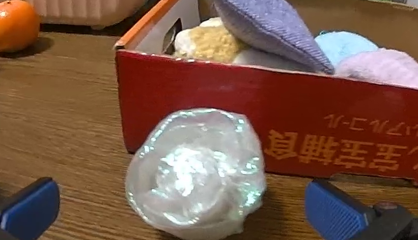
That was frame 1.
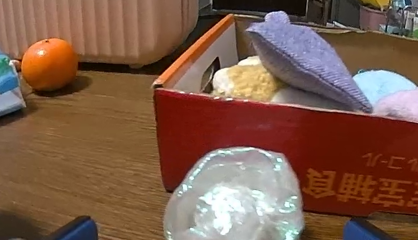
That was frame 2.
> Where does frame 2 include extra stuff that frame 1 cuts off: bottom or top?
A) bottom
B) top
B)
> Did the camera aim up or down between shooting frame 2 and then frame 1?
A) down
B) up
A)
